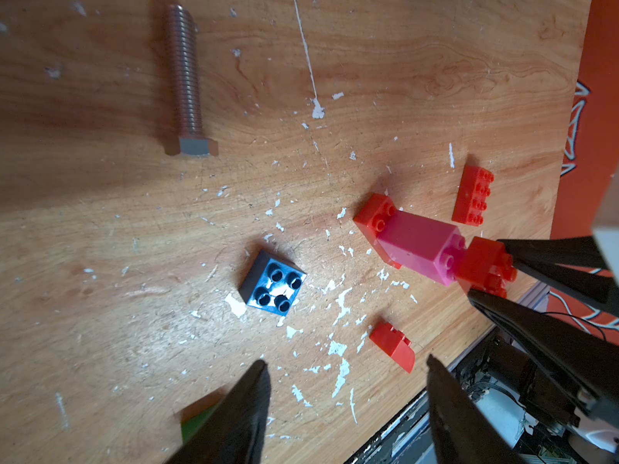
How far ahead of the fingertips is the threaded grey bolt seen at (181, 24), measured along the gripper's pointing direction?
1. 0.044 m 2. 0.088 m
2.
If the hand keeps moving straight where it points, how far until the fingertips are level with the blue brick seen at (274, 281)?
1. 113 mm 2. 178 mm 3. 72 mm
3.
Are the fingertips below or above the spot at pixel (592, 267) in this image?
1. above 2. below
2.
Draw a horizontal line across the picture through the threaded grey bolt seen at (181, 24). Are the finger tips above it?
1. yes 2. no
2.
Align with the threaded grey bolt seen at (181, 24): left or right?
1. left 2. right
1.
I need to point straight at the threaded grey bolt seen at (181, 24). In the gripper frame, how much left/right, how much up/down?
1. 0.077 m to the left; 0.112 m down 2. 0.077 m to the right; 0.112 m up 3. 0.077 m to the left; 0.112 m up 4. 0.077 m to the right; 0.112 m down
3.
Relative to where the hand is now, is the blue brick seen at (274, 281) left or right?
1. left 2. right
1.
